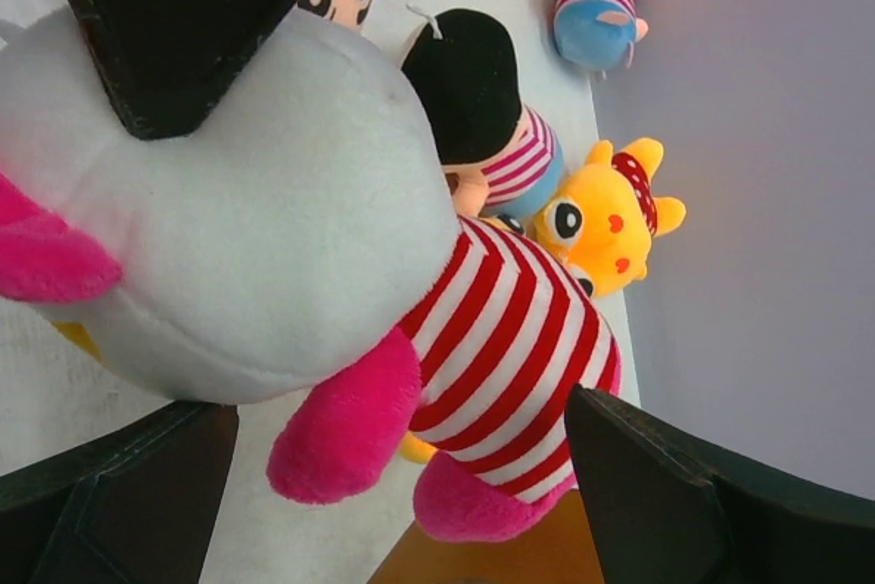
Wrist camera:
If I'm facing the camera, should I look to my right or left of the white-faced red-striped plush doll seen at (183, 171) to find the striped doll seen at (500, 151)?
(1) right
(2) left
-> 2
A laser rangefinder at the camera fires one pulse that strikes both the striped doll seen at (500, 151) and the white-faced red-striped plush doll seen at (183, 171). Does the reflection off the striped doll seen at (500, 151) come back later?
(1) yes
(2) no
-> 1
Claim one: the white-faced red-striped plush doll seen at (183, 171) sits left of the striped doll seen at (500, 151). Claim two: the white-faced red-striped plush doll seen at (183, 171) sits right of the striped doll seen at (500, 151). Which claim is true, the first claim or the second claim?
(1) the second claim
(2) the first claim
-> 2
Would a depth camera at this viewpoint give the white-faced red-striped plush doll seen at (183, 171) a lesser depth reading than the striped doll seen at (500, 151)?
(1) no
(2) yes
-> 2
